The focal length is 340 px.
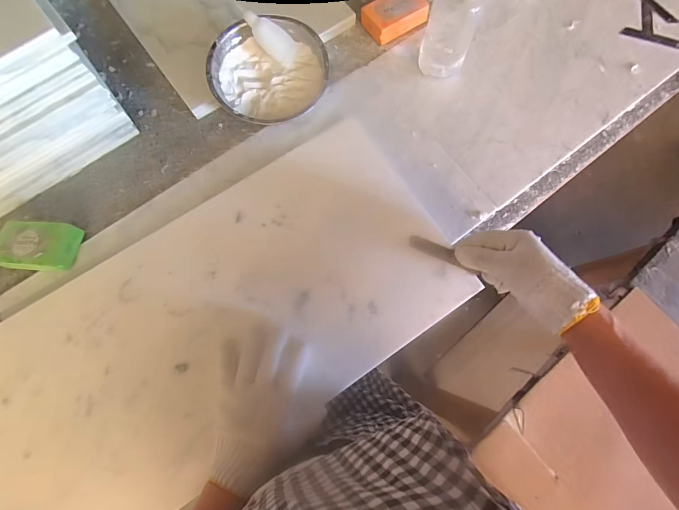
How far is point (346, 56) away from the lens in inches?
21.36

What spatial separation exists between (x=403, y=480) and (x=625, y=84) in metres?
0.64

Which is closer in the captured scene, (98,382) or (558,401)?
(98,382)

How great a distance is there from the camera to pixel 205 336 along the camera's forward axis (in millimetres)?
416

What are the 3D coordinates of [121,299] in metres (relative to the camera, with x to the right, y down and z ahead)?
(-0.270, 0.055, 0.426)

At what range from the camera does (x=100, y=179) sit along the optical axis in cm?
49.5

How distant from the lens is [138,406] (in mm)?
404

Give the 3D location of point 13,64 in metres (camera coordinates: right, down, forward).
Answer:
(-0.339, -0.198, 0.358)

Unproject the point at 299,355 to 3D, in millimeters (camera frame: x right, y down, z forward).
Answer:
(-47, 118, 398)

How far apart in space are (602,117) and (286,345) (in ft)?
1.83

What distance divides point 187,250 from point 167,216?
2.27 inches

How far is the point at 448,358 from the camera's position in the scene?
3.029ft

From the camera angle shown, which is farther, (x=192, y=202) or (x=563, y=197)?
(x=563, y=197)

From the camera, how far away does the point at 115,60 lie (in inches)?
21.35

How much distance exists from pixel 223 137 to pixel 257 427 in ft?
1.30

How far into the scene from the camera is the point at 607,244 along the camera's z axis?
1309 mm

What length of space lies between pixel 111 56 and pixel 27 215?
280 mm

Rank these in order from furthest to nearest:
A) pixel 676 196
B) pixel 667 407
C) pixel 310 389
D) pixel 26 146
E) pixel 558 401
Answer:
pixel 676 196 → pixel 558 401 → pixel 26 146 → pixel 310 389 → pixel 667 407

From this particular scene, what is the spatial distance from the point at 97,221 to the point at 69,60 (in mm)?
196

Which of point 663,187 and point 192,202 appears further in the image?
point 663,187

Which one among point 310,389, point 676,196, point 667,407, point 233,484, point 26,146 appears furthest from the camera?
point 676,196

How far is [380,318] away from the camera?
42.0 centimetres

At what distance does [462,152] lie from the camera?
47.9 cm
